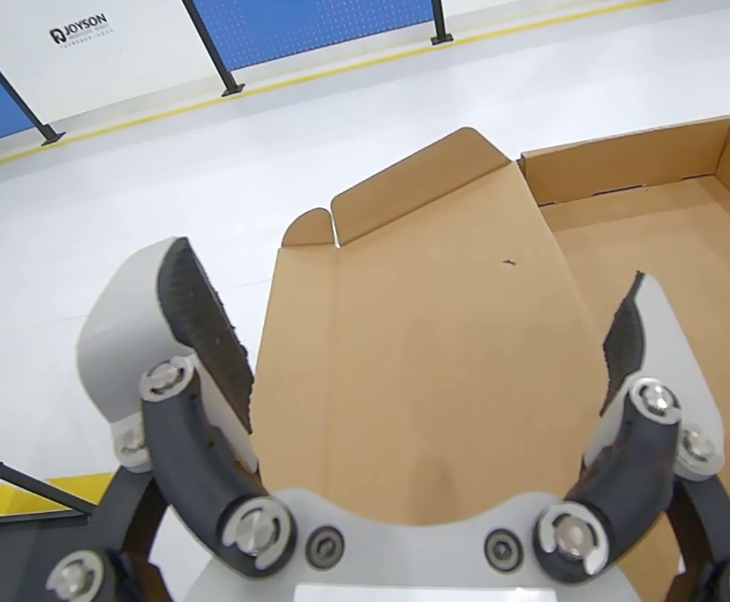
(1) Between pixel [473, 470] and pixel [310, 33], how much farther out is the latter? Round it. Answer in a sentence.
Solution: Seen from the camera, pixel [310, 33] lies further off than pixel [473, 470] by about 230 cm.
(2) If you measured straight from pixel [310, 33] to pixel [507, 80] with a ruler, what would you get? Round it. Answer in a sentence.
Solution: Pixel [507, 80] lies at a distance from pixel [310, 33] of about 136 cm.
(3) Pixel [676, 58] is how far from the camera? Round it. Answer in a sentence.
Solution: Relative to the camera, pixel [676, 58] sits at a depth of 171 cm.
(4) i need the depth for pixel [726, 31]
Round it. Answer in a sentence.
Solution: The camera's distance to pixel [726, 31] comes out to 176 cm.
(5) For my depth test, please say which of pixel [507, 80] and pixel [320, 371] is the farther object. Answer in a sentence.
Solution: Depth comparison of pixel [507, 80] and pixel [320, 371]: the farther is pixel [507, 80].
